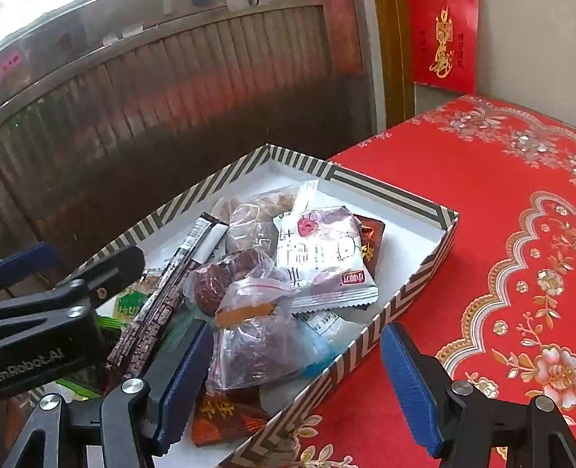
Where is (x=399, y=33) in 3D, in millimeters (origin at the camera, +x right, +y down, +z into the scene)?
(246, -456, 550)

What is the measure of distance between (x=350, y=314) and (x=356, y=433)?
78mm

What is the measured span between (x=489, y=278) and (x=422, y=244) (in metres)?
0.061

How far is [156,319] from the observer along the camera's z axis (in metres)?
0.180

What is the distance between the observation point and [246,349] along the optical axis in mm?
132

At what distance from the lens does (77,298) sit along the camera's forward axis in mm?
97

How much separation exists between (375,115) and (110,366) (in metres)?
0.717

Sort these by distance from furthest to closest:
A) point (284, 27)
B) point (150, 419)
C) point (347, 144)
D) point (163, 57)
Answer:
point (347, 144), point (284, 27), point (163, 57), point (150, 419)

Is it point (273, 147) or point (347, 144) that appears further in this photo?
point (347, 144)

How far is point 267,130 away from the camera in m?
0.531

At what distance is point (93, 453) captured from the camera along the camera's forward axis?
14.0 centimetres

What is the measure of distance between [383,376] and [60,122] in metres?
0.455

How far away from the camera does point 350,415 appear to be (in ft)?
0.486

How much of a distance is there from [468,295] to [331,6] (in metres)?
0.570

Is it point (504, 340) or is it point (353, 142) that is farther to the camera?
point (353, 142)

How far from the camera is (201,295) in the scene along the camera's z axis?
15.1cm

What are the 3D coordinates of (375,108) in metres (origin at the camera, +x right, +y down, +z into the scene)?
(0.206, -0.302, 0.669)

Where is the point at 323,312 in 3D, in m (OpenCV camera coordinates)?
(0.020, 0.045, 0.173)

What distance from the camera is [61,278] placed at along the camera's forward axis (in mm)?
379

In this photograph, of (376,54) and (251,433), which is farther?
(376,54)

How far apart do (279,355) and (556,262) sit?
0.241 meters

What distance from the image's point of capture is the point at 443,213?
21.0 cm

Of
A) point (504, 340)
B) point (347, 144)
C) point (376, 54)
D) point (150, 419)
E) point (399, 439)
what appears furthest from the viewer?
point (347, 144)
